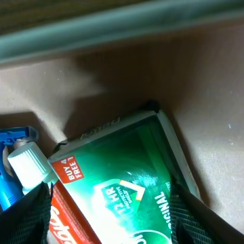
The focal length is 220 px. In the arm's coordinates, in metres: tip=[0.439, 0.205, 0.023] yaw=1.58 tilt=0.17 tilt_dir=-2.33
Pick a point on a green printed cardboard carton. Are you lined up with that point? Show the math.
Green printed cardboard carton: pixel (118, 176)
Going straight down, the gripper lands at: (109, 198)
Error right in the picture ≈ 0.004 m
Error up in the picture ≈ 0.011 m
Picture right, in the arm's axes = (cos(yaw), sin(yaw)) = (cos(1.58), sin(1.58)) = (-0.009, 1.000)
Picture up, in the arm's axes = (-sin(yaw), cos(yaw)) = (-1.000, -0.009)
Move = error right × picture right + error up × picture up = 0.004 × (-0.009, 1.000) + 0.011 × (-1.000, -0.009) = (-0.011, 0.004) m
Target = tip + move = (0.439, 0.205) + (-0.011, 0.004) = (0.428, 0.209) m
Distance to move = √((-0.011)² + 0.004²) = 0.012 m
Lined up (within 0.02 m)? 0.012 < 0.02, so yes
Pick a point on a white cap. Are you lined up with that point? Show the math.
White cap: pixel (30, 166)
Going straight down, the gripper lands at: (109, 198)
Error right in the picture ≈ -0.041 m
Error up in the picture ≈ 0.006 m
Picture right, in the arm's axes = (cos(yaw), sin(yaw)) = (cos(1.58), sin(1.58)) = (-0.009, 1.000)
Picture up, in the arm's axes = (-sin(yaw), cos(yaw)) = (-1.000, -0.009)
Move = error right × picture right + error up × picture up = -0.041 × (-0.009, 1.000) + 0.006 × (-1.000, -0.009) = (-0.006, -0.041) m
Target = tip + move = (0.439, 0.205) + (-0.006, -0.041) = (0.433, 0.164) m
Distance to move = √((-0.006)² + (-0.041)²) = 0.041 m
Lined up (within 0.02 m)? 0.041 ≥ 0.02, so no
